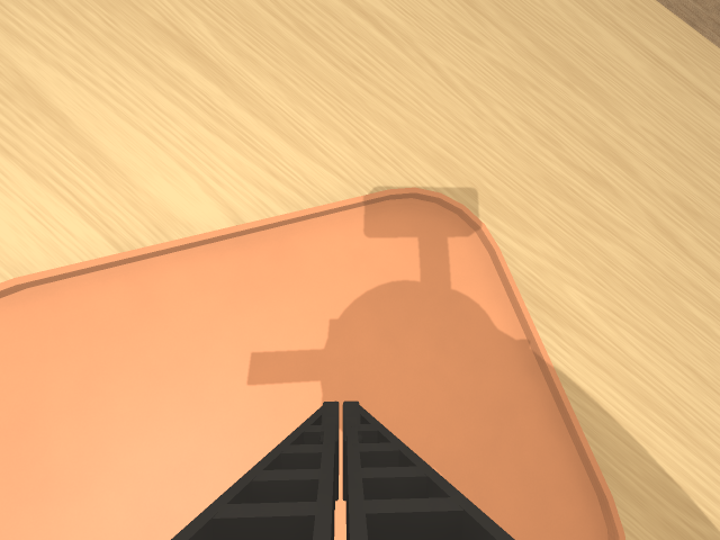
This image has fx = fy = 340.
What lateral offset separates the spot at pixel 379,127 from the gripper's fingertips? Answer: The arm's lateral step to align the jaws with the spot at pixel 379,127 is 27 mm to the right.
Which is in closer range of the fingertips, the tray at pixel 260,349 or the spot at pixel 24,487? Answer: Of the spot at pixel 24,487 and the tray, the fingertips are closer to the tray.
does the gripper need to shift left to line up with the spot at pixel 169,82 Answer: Yes
